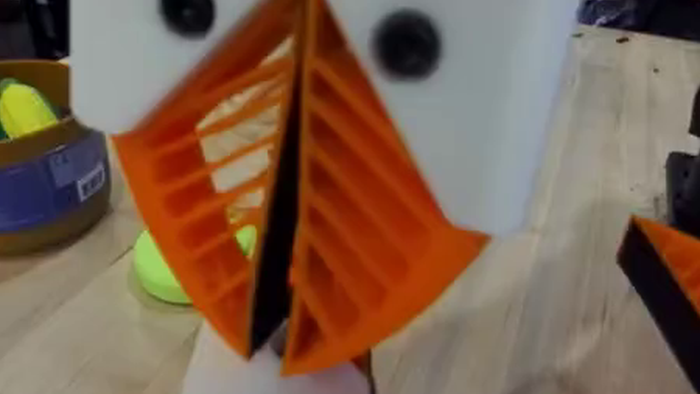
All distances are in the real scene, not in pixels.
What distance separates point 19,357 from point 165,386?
0.310 ft

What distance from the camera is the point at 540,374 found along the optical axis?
34.5 cm

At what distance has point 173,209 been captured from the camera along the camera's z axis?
0.435 feet

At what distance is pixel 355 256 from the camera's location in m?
0.126

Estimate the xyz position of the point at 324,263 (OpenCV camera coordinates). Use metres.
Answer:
(-0.006, 0.015, 0.130)

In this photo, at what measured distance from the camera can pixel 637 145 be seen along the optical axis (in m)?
0.585

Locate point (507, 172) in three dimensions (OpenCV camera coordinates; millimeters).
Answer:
(28, -4, 100)

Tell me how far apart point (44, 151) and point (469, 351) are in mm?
304

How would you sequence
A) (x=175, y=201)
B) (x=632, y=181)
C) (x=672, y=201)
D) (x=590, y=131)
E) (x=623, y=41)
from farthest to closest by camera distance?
(x=623, y=41) > (x=590, y=131) > (x=632, y=181) > (x=672, y=201) > (x=175, y=201)

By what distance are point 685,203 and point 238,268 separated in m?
0.437

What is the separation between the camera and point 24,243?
0.408 meters

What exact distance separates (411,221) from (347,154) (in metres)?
0.019

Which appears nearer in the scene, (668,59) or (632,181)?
(632,181)

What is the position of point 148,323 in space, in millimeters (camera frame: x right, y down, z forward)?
(-130, 82, 369)

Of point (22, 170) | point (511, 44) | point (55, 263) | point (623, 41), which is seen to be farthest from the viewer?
point (623, 41)

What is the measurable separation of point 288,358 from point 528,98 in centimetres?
8.6

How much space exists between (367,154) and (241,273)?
50 millimetres

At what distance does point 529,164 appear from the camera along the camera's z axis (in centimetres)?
10.0

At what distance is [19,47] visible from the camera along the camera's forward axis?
2.993 metres

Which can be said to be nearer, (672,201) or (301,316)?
(301,316)

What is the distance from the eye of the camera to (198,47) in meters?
0.112

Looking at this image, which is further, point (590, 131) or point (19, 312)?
point (590, 131)

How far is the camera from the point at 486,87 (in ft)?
0.309
